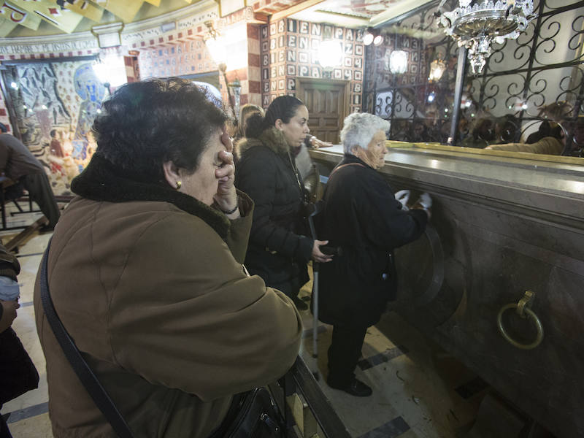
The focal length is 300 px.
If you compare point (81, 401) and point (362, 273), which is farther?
point (362, 273)

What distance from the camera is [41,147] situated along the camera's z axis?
9.27 m

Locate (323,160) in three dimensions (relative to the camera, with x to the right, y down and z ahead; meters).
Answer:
(0.37, -0.69, 3.51)

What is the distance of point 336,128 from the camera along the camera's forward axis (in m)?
6.66

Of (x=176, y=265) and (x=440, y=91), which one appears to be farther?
(x=440, y=91)

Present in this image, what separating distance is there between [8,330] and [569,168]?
3.39 m

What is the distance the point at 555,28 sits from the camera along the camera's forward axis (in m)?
5.76

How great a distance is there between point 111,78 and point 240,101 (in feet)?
14.5

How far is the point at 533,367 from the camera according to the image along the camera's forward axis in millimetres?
1533

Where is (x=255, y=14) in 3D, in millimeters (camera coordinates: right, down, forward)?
(-648, -3657, 5396)

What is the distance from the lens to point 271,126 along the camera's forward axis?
7.26 ft

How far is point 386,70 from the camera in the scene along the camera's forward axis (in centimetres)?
636

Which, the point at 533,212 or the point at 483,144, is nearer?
the point at 533,212

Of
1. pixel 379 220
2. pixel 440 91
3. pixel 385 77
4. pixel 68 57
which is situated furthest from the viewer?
pixel 68 57

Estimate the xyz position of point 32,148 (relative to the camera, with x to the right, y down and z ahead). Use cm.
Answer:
(-771, -210, 928)

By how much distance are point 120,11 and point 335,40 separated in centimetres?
529

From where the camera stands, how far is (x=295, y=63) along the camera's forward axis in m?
5.78

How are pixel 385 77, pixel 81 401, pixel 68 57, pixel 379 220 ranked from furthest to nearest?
pixel 68 57, pixel 385 77, pixel 379 220, pixel 81 401

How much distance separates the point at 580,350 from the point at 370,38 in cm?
625

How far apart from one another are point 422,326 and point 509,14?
2.53 meters

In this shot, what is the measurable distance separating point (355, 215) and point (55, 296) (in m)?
1.53

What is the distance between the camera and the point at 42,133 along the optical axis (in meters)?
9.16

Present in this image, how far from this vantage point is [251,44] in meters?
5.90
